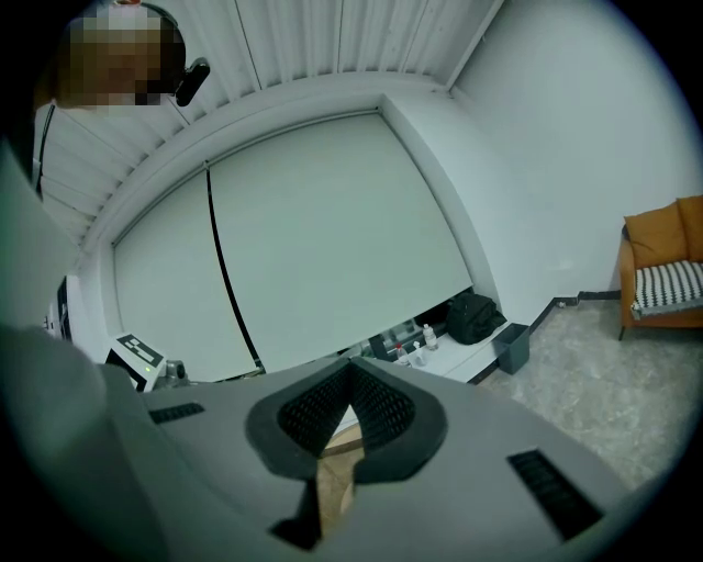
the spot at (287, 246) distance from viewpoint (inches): 43.4
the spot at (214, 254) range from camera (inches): 41.4
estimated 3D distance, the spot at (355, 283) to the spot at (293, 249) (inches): 19.1
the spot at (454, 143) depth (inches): 42.6
